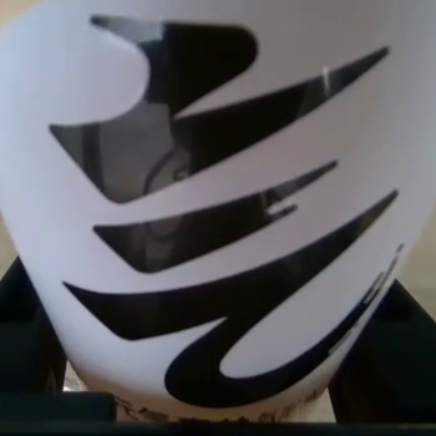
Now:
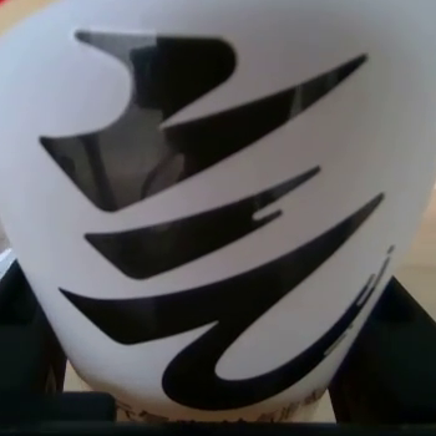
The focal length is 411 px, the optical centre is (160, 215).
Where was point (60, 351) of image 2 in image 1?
on the gripper
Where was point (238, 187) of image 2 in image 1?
moved
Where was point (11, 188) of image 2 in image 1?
moved
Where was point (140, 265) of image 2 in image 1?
moved
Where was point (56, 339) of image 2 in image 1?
on the gripper
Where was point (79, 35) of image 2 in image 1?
moved
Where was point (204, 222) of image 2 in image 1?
moved
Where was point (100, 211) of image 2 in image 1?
moved
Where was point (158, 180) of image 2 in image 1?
moved
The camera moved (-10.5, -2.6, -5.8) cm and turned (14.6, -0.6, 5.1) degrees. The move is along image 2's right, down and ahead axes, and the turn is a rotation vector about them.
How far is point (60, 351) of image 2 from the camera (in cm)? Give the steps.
Same point in image 1: it moves with the camera, so can't triangulate
Depth by eye ≈ 8.7 cm
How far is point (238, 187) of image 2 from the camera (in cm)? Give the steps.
Same point in image 1: it moved, so can't triangulate
Depth by eye ≈ 5.1 cm
